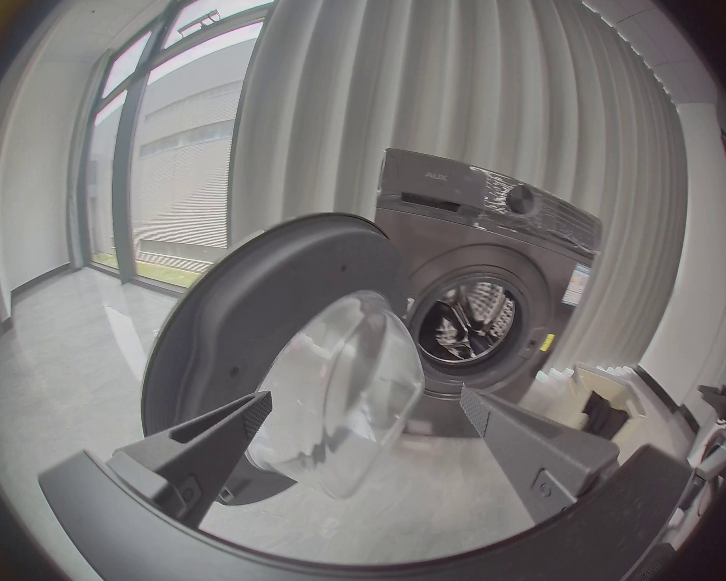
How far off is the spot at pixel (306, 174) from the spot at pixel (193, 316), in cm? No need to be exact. about 81cm
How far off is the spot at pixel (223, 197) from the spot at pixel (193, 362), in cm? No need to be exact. about 112cm
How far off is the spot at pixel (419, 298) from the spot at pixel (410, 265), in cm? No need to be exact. about 8cm
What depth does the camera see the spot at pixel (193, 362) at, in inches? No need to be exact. about 4in
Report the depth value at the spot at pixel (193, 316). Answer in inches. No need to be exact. about 4in
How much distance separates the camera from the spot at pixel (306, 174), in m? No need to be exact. about 0.74m
